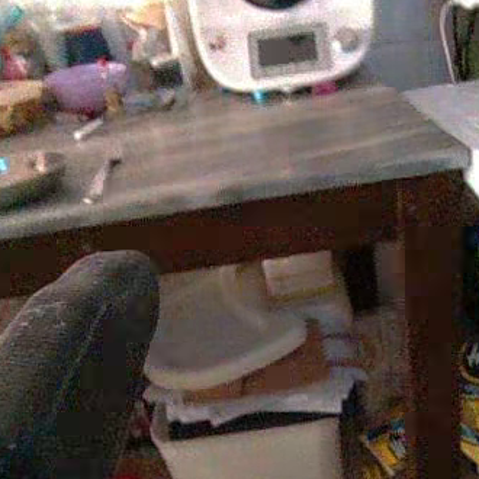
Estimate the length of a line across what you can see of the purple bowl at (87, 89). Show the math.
Physical span ≈ 11.9 cm
Edge pixels: (53, 91), (125, 87)
Span in the image = √((125 - 53)² + (91 - 87)²) = 72 px
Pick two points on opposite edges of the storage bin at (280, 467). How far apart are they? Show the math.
Physical span ≈ 31.0 cm
Edge pixels: (166, 460), (342, 472)
Span in the image = √((342 - 166)² + (472 - 460)²) = 176 px
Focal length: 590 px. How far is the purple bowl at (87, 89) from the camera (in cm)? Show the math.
Depth = focal length × physical span / span in the image = 590 × 11.9 / 72 = 97.5 cm
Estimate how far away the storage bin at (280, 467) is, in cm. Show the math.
Depth = focal length × physical span / span in the image = 590 × 31.0 / 176 = 103.9 cm
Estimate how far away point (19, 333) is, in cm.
7.0
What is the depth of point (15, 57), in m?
1.072
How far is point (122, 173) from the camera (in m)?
0.648
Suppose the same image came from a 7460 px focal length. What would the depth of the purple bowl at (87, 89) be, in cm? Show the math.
Depth = focal length × physical span / span in the image = 7460 × 11.9 / 72 = 1233.0 cm
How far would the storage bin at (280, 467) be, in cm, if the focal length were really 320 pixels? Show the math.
Depth = focal length × physical span / span in the image = 320 × 31.0 / 176 = 56.4 cm
